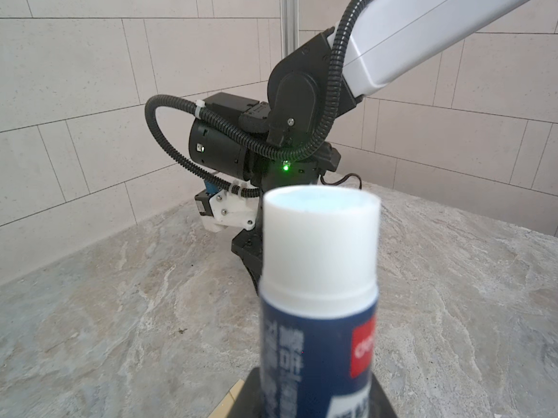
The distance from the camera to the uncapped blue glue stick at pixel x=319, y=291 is 0.06 m.
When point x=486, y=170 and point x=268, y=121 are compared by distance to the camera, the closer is point x=268, y=121.
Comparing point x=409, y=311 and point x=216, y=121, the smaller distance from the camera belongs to point x=216, y=121.
